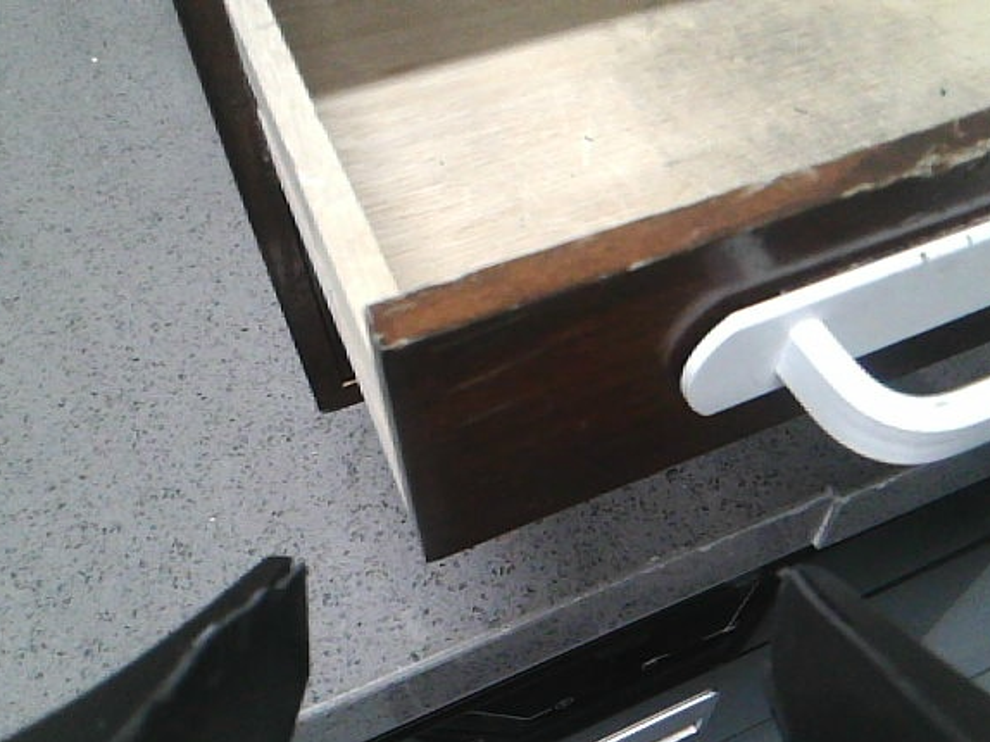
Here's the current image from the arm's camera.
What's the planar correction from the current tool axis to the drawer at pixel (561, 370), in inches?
0.2 inches right and 0.8 inches up.
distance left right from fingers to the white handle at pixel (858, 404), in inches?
2.2 inches right.
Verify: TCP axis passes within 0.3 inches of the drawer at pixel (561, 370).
No.
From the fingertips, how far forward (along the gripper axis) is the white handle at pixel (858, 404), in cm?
4.1 centimeters.
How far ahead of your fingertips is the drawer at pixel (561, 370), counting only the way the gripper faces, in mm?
45 millimeters.
